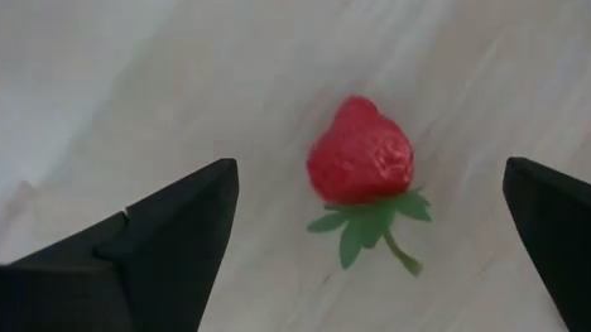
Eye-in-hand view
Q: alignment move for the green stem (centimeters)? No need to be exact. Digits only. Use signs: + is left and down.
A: [-1, 4]
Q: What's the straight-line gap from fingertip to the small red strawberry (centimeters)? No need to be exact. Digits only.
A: 1
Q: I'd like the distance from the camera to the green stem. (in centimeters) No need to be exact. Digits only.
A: 14
